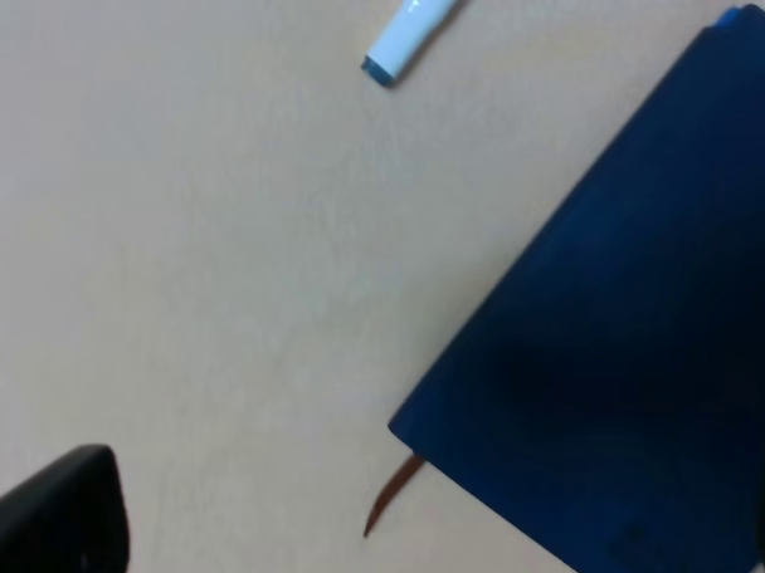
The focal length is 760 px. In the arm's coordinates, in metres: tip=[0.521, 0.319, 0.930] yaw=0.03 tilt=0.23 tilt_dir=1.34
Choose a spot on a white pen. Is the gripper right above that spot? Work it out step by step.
White pen: at (412, 25)
Going straight down, the gripper lands at: (389, 298)
Gap right in the picture ~ 0.010 m
Gap up in the picture ~ 0.101 m
Picture right, in the arm's axes = (cos(yaw), sin(yaw)) = (cos(0.03), sin(0.03)) = (1.000, 0.030)
Picture up, in the arm's axes = (-sin(yaw), cos(yaw)) = (-0.030, 1.000)
Move = gap right * picture right + gap up * picture up = 0.010 * (1.000, 0.030) + 0.101 * (-0.030, 1.000) = (0.007, 0.101) m
Target = tip + move = (0.521, 0.319) + (0.007, 0.101) = (0.528, 0.420) m
Distance to move = sqrt(0.007**2 + 0.101**2) = 0.101 m
Lined up (within 0.02 m)? 0.101 >= 0.02, so no
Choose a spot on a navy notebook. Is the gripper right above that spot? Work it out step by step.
Navy notebook: at (610, 396)
Going straight down, the gripper lands at: (389, 298)
Gap right in the picture ~ 0.087 m
Gap up in the picture ~ -0.040 m
Picture right, in the arm's axes = (cos(yaw), sin(yaw)) = (cos(0.03), sin(0.03)) = (1.000, 0.030)
Picture up, in the arm's axes = (-sin(yaw), cos(yaw)) = (-0.030, 1.000)
Move = gap right * picture right + gap up * picture up = 0.087 * (1.000, 0.030) + (-0.040) * (-0.030, 1.000) = (0.088, -0.037) m
Target = tip + move = (0.521, 0.319) + (0.088, -0.037) = (0.609, 0.282) m
Distance to move = sqrt(0.088**2 + (-0.037)**2) = 0.095 m
Lined up (within 0.02 m)? 0.095 >= 0.02, so no
